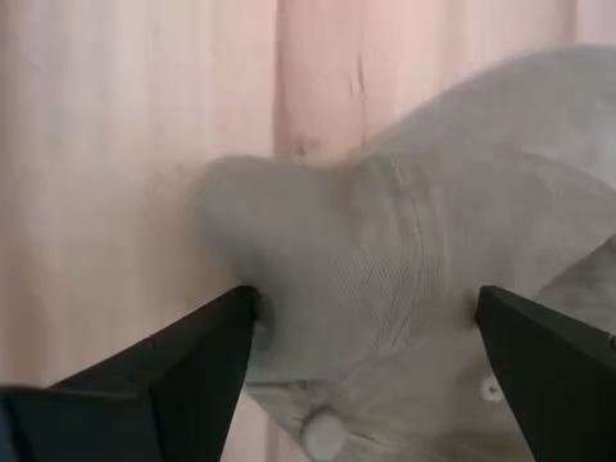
What distance separates the spot at pixel (231,334) from the camera?
Answer: 8.8 centimetres.
Camera distance of the spot at pixel (326,408)?
Answer: 14.9 centimetres.
Calculate the distance from the spot at pixel (589,306) to the spot at pixel (53,127).
Answer: 18.9 centimetres.
